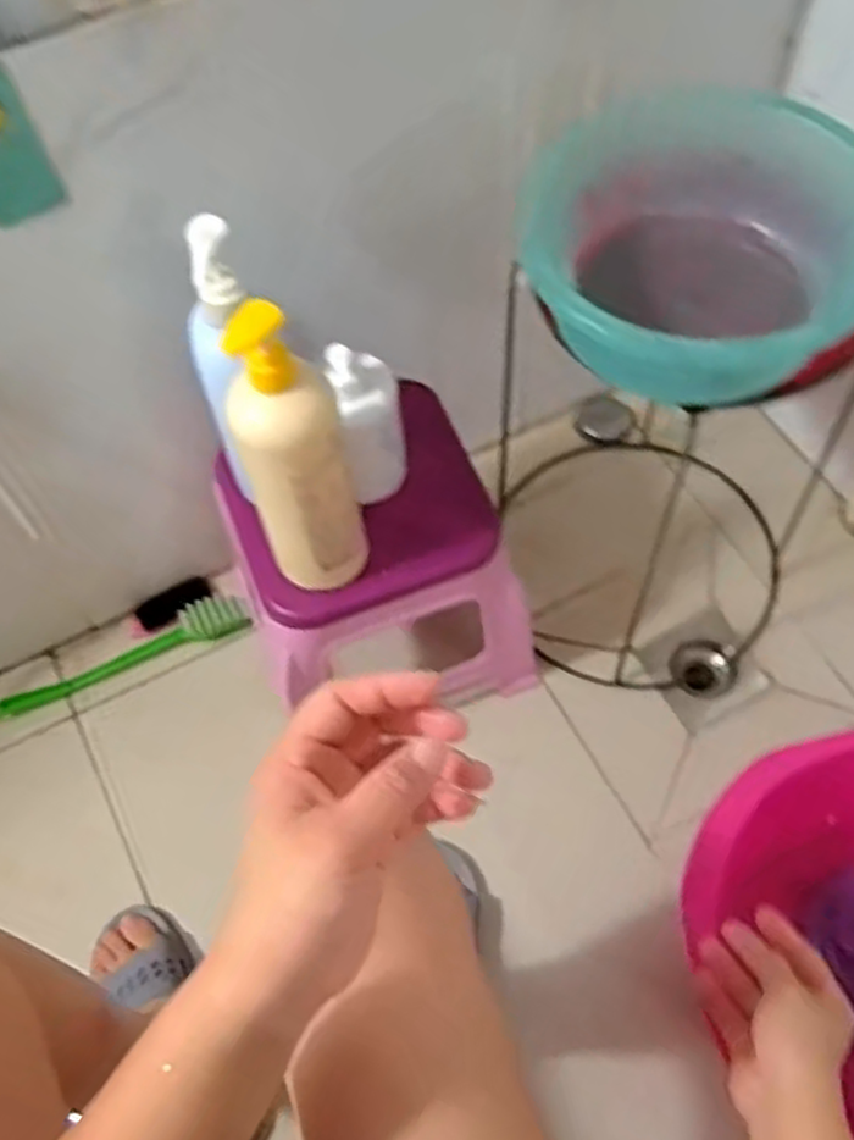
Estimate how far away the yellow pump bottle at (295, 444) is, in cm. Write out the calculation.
Opposite edges: (249, 299), (331, 591)
Physical size ≈ 23.7 cm
Size in the image = √((331 − 249)² + (591 − 299)²) = 303 px
Focal length ≈ 900 px
Depth = focal length × physical size ÷ size in the image = 900 × 23.7 ÷ 303 = 70.4 cm
